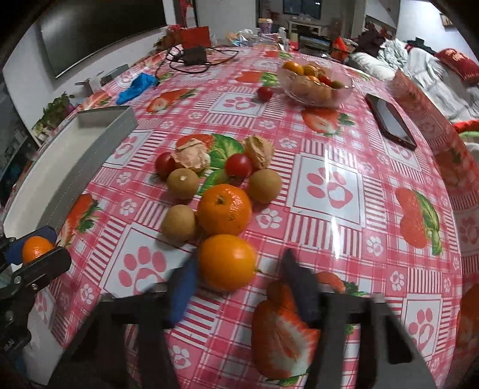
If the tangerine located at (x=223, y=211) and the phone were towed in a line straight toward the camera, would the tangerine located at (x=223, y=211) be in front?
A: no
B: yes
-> B
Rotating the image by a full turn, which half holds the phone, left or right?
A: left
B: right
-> B
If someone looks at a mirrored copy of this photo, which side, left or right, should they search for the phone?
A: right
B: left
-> B
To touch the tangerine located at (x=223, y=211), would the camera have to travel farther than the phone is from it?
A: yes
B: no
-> B
